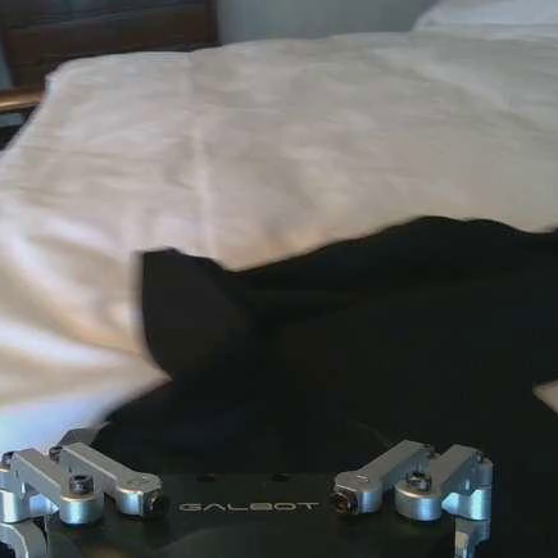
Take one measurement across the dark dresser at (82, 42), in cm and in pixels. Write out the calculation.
True span ≈ 110.9 cm
Edge pixels: (1, 42), (217, 42)
Apparent span = 217 − 1 = 216 px
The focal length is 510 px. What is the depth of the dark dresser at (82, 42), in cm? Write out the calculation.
Distance from the camera = focal length × true span / apparent span = 510 × 110.9 / 216 = 261.8 cm
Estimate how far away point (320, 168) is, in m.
0.506
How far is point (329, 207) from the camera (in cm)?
43.3
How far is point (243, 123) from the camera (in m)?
0.664
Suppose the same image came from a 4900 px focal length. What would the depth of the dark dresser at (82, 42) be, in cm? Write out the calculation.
Distance from the camera = focal length × true span / apparent span = 4900 × 110.9 / 216 = 2515.8 cm
